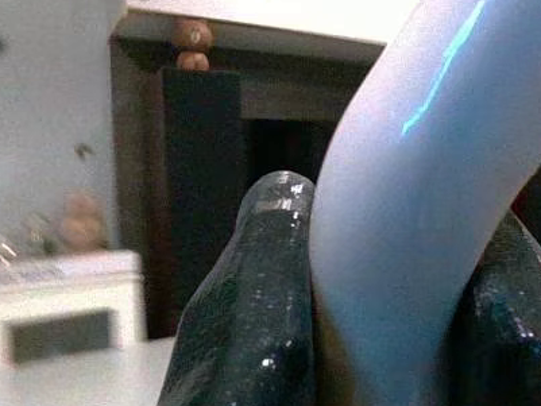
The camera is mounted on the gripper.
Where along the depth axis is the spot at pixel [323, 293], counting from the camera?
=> 6.6 cm
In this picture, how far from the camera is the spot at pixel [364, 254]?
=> 6.2 cm
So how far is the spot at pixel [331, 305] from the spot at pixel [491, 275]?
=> 1.9 cm
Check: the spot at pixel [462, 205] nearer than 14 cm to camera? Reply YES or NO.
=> YES
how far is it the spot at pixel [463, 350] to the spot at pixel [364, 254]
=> 1.7 cm
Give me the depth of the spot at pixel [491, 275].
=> 6.3 cm
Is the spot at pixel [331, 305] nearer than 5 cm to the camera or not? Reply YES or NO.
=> NO
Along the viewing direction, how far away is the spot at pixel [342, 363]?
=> 6.7 cm
